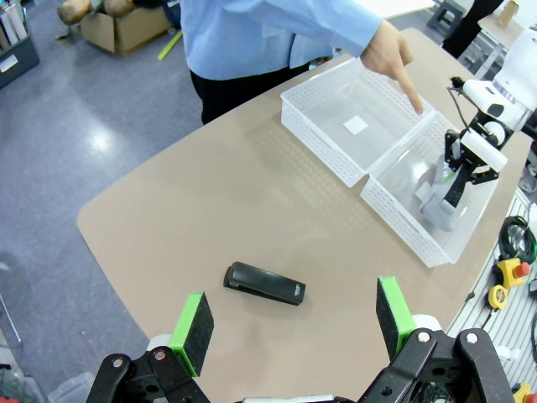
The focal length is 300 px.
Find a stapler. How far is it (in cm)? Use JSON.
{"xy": [263, 283], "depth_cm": 41.2}
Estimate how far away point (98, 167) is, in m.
1.49
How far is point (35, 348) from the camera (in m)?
1.03
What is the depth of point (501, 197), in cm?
61.9
